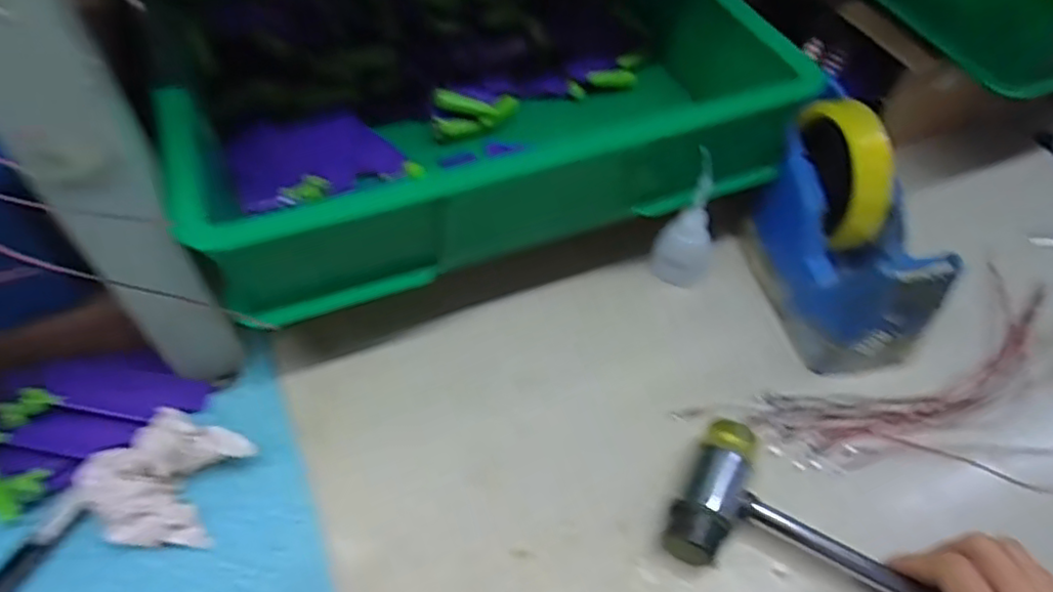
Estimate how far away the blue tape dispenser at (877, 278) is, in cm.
43.0
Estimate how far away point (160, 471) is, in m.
0.341
